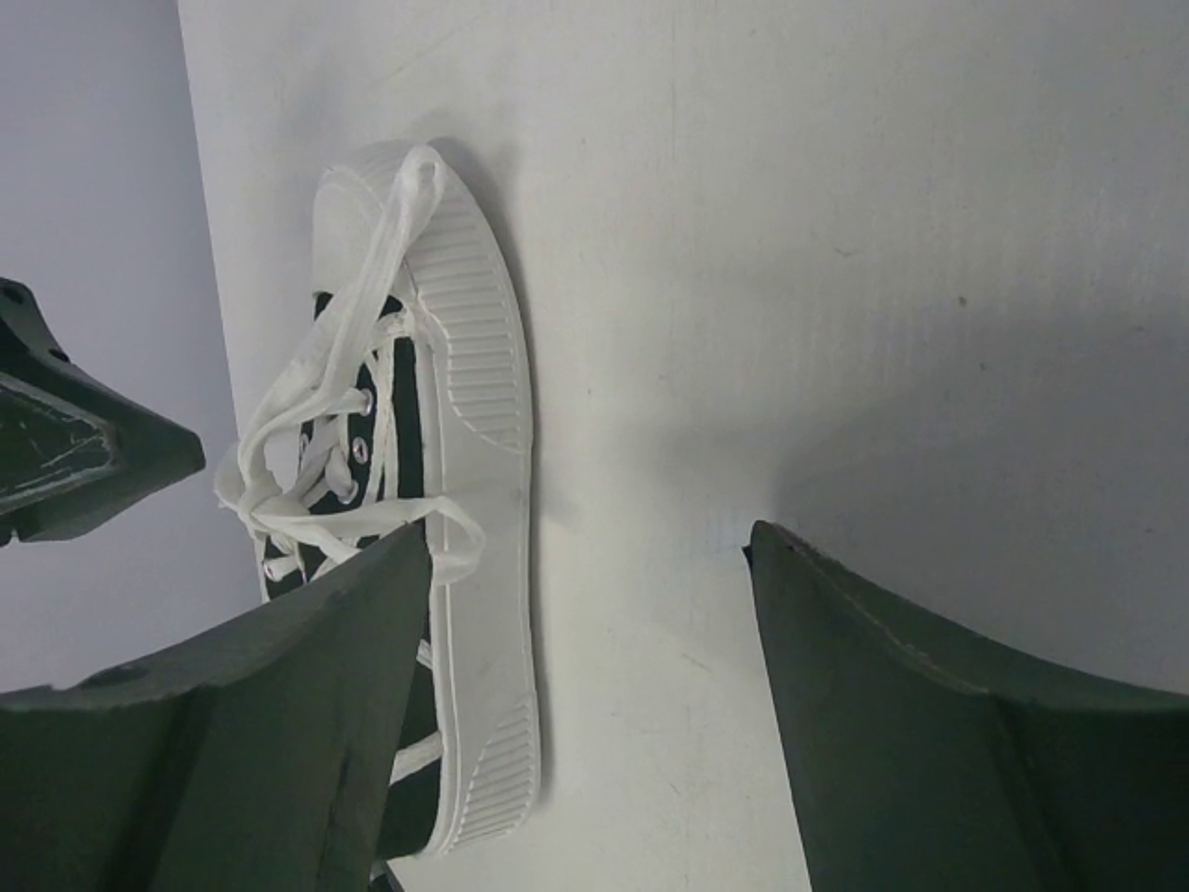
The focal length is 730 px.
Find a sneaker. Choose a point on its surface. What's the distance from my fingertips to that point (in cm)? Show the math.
Where the fingertips would meet: at (590, 541), depth ≈ 14.9 cm
Sneaker: at (402, 394), depth ≈ 20.9 cm
Ahead = object depth − fingertip depth = 20.9 − 14.9 = 6.0 cm
Right of the fingertips ≈ -5.5 cm
Down from the fingertips ≈ -3.5 cm
Straight-line distance = √(ahead² + right² + down²) = √(6.0² + (-5.5)² + (-3.5)²) = 8.9 cm
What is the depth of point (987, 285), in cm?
11.2
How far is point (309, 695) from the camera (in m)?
0.087
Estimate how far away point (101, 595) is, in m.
0.685
